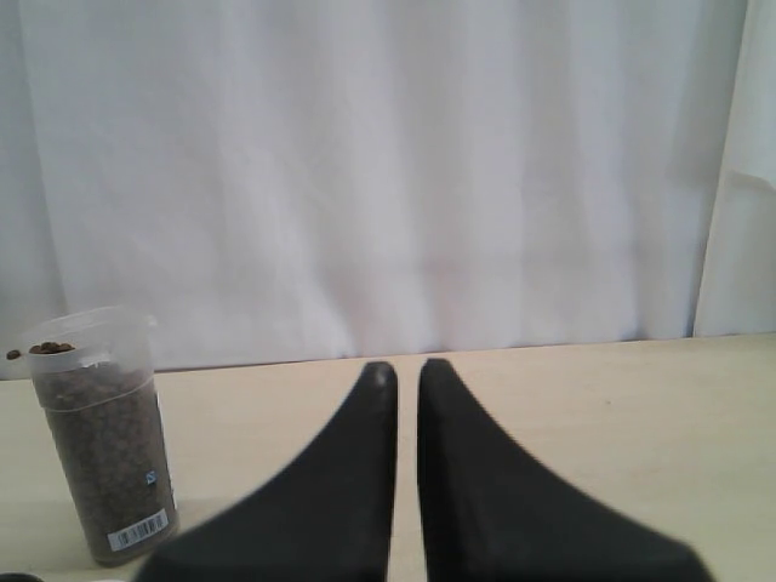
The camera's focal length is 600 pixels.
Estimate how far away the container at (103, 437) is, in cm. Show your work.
Actual size ≈ 18.0 cm
Opposite edges: (78, 313), (141, 554)
Size in the image = √((141 − 78)² + (554 − 313)²) = 249 px
Depth = focal length × actual size / size in the image = 600 × 18.0 / 249 = 43.4 cm
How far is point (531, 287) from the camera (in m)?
0.706
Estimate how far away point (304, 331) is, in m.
0.718
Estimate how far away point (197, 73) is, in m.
0.619
